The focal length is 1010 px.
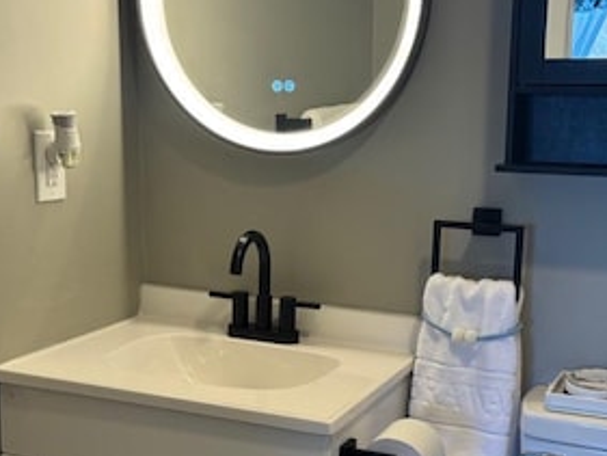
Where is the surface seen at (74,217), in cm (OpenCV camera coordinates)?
(-45, -2, 201)

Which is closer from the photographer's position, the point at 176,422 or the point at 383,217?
the point at 176,422

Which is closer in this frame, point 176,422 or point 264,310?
point 176,422

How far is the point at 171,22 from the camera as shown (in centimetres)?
212

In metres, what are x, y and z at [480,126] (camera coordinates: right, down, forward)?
(0.33, -0.19, 1.91)

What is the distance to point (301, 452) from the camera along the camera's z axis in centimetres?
160

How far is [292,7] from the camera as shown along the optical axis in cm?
205

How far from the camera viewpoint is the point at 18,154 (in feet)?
6.09

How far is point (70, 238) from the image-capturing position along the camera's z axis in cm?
200

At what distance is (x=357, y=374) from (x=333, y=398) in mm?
169

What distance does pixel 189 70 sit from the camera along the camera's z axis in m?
2.12

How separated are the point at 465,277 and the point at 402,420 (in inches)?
12.4

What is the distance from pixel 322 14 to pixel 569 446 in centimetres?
95

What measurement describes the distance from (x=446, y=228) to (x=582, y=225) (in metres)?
0.25

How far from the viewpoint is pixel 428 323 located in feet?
6.25

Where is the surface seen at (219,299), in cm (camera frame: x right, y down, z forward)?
(-18, 15, 215)

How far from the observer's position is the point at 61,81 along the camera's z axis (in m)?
1.95

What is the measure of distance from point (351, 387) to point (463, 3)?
745 millimetres

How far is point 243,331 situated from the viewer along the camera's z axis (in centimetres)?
207

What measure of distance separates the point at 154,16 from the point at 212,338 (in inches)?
26.3
